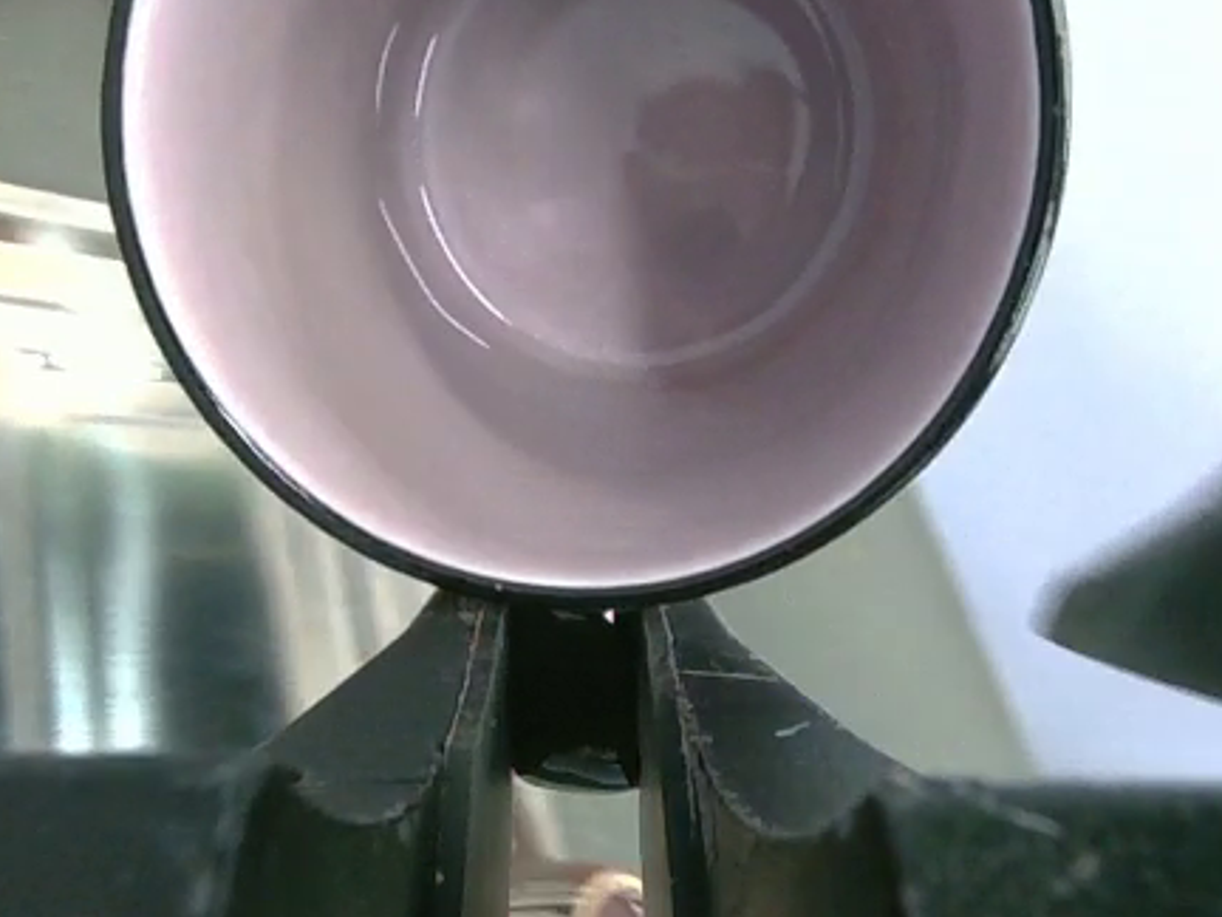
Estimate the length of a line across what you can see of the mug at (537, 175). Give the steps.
Physical size ≈ 8.3 cm
Endpoints: (108, 175), (1059, 175)
Size in pixels = 1059 − 108 = 951 px
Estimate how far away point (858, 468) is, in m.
0.101
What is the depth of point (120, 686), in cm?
36.0
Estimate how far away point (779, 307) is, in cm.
13.3
